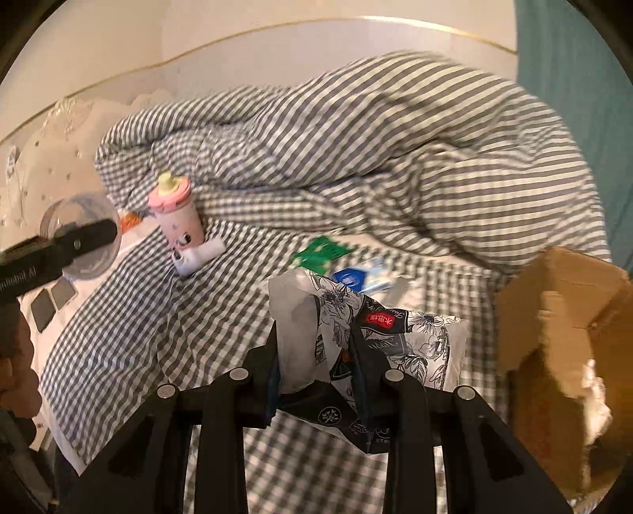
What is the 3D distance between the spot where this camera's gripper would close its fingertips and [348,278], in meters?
0.214

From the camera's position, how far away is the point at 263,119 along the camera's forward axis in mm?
340

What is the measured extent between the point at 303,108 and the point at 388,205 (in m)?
0.210

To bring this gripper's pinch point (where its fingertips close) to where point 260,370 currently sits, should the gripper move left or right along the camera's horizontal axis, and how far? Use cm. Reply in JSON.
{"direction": "left", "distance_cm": 2.2}

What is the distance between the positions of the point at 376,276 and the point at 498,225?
0.207 meters

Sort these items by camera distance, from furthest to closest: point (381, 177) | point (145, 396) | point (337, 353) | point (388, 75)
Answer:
point (381, 177), point (388, 75), point (145, 396), point (337, 353)

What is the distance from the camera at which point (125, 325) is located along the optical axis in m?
0.303

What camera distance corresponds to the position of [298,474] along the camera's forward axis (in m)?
0.175

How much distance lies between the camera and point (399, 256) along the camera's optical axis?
0.391 m

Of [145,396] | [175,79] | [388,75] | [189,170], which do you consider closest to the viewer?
[145,396]

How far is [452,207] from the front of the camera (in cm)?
31.6

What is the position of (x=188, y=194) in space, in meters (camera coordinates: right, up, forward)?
(-0.225, 0.124, 0.374)

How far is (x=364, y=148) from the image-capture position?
0.329 m

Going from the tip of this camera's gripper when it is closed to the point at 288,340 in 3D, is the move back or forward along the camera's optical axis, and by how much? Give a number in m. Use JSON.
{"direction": "back", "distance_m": 0.024}

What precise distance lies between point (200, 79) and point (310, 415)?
170.5 cm

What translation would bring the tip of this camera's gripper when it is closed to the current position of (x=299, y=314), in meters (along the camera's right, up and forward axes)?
(-0.009, 0.014, -0.020)

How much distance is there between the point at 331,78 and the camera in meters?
0.274

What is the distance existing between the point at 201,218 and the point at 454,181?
49.0 cm

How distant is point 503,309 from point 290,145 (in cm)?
37.8

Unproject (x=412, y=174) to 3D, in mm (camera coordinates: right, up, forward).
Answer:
(145, 135, 330)

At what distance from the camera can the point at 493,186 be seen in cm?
27.1

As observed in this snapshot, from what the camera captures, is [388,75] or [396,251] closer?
[388,75]

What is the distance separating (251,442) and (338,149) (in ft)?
1.304

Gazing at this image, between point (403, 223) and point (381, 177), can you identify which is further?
point (403, 223)

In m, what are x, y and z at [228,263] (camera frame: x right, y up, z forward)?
(-0.151, 0.003, 0.401)

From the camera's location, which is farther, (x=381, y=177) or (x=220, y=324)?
(x=381, y=177)

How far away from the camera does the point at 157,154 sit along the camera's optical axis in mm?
462
